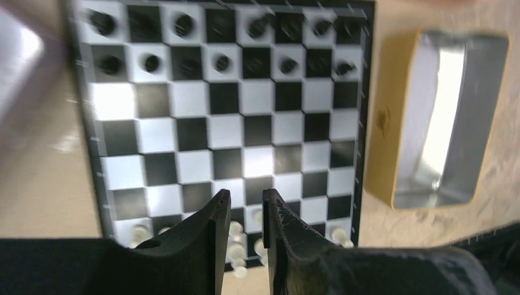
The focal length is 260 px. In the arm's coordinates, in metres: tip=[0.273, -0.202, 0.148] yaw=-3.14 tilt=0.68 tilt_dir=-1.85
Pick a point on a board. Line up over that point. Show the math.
Board: at (224, 85)
Going straight down, the gripper lands at: (228, 154)
Gap right in the image ≈ -0.003 m
Gap up in the image ≈ 0.066 m
Image right, in the arm's axes = (cos(yaw), sin(yaw)) = (cos(-3.14), sin(-3.14)) = (-1.000, -0.002)
Image up, in the arm's axes = (-sin(yaw), cos(yaw)) = (0.002, -1.000)
Move = gap right × image right + gap up × image up = -0.003 × (-1.000, -0.002) + 0.066 × (0.002, -1.000) = (0.003, -0.066) m
Target = tip + move = (0.273, -0.202) + (0.003, -0.066) = (0.276, -0.268) m
Length of the move = √(0.003² + (-0.066)²) = 0.066 m
Already lined up (within 0.02 m)? 0.066 ≥ 0.02, so no
